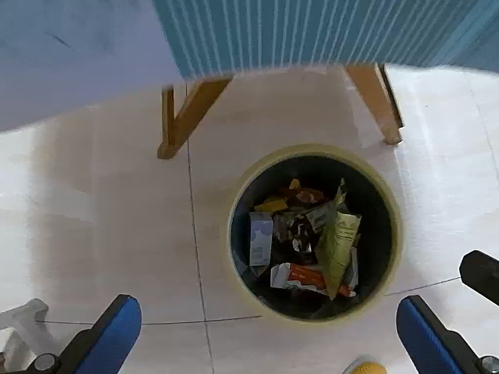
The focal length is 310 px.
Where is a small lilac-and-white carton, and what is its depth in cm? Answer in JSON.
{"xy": [260, 237], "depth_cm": 47.8}
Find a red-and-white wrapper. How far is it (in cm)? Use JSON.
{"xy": [300, 276], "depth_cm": 46.6}
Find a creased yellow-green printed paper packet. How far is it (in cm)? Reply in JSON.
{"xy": [339, 241], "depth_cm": 40.3}
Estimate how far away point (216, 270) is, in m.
0.602
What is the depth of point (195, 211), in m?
0.619
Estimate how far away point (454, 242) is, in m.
0.599
